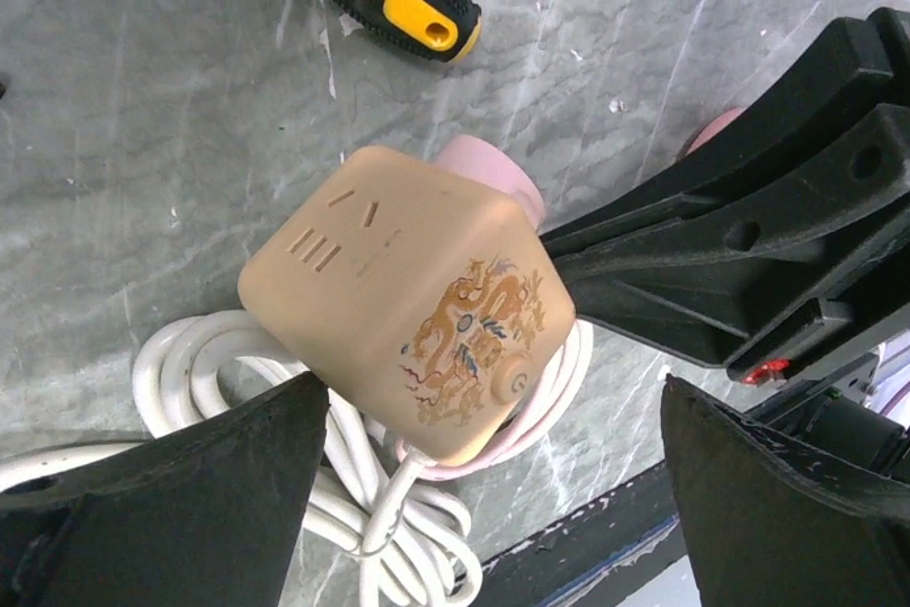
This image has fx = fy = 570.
**Question:** How far should you strafe to line up with the tan cube socket at <400, 285> (cm)? Positive means right.
**Answer:** -1.8

**Question:** After going 10 cm forward, am I still short of the black-and-yellow screwdriver at <430, 26>? (yes/no)
**Answer:** No.

**Question:** From the jaws, how far left or right is the black-and-yellow screwdriver at <430, 26> (cm)? Positive means right.
**Answer:** -1.8

